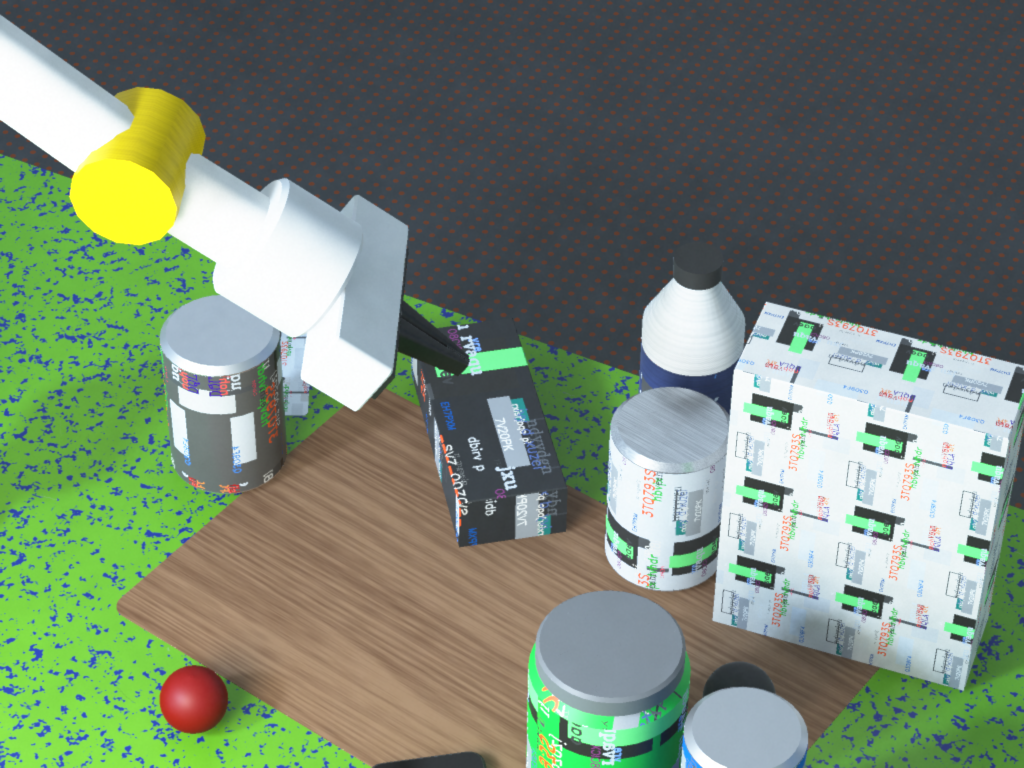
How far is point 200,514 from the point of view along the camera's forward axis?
5.857 feet

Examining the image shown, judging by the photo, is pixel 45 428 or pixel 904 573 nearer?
pixel 904 573

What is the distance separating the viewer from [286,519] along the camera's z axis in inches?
70.16

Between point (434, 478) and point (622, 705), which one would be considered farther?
point (434, 478)

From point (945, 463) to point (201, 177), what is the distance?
0.438 meters

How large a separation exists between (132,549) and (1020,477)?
4.539 feet

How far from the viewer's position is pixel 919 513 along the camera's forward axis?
1.601 metres

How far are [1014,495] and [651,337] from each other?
124.9 cm

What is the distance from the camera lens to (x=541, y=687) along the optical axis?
1544 millimetres

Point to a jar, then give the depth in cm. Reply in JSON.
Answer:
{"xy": [607, 685], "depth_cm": 152.3}

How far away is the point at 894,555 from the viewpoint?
1.630 metres

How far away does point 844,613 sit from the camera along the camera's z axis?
167.6cm

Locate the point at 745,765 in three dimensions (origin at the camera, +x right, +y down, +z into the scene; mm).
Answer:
(122, 200, 1484)

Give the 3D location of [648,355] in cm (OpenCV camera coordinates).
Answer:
(8.4, -1.8, 174.7)

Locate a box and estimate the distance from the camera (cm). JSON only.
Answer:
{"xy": [492, 439], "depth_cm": 177.9}

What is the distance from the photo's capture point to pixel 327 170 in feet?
10.749

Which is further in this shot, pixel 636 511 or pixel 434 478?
pixel 434 478

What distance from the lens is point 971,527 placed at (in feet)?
5.230

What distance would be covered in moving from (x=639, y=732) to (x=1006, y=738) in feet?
0.835
